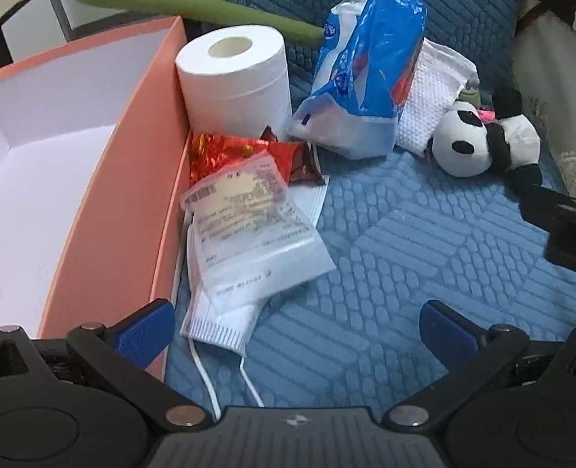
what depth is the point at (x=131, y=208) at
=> about 8 in
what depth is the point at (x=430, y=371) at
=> about 9 in
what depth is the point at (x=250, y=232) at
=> about 10 in
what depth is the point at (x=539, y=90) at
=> about 13 in
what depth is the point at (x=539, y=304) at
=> about 9 in
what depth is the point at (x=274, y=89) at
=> about 12 in
